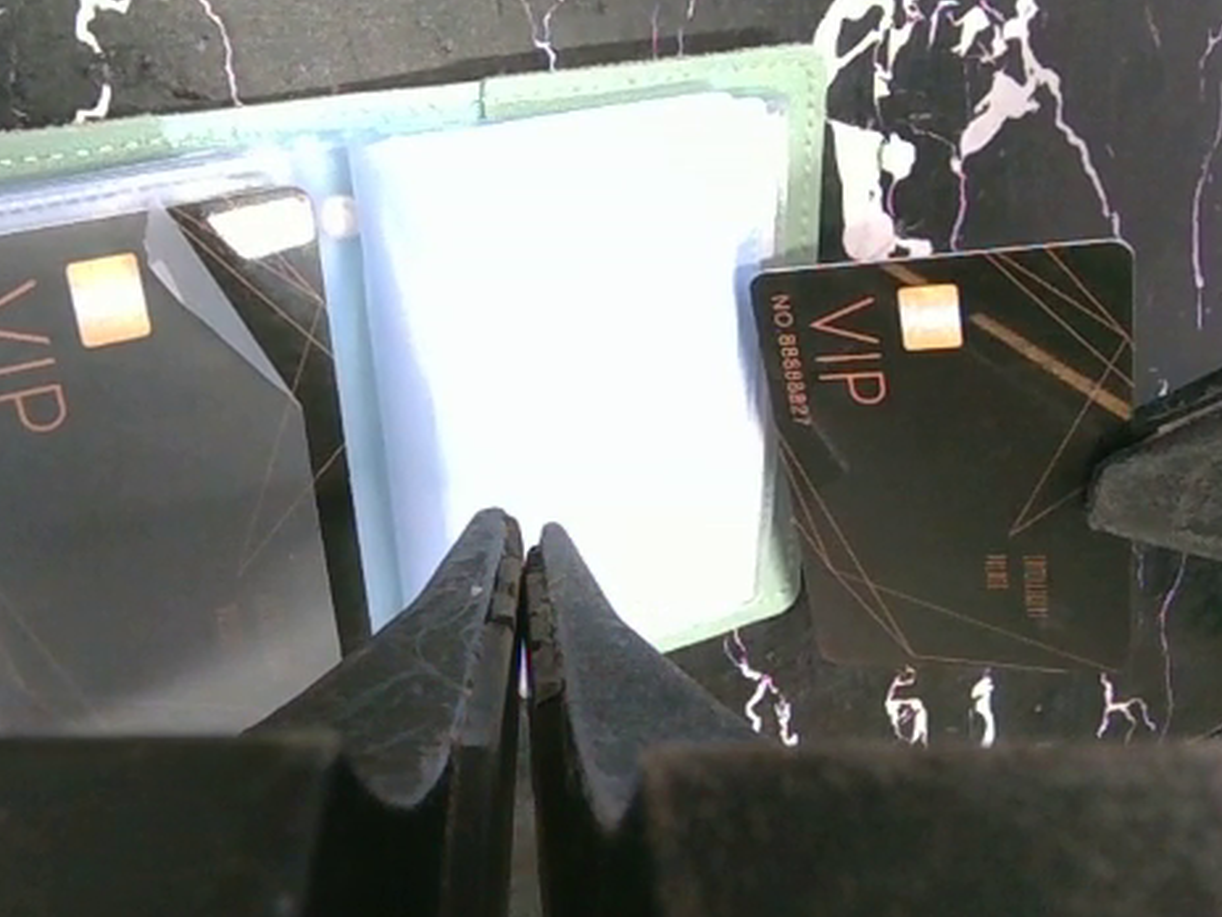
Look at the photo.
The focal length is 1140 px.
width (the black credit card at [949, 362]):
4.8 cm
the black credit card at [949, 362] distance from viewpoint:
17.4 cm
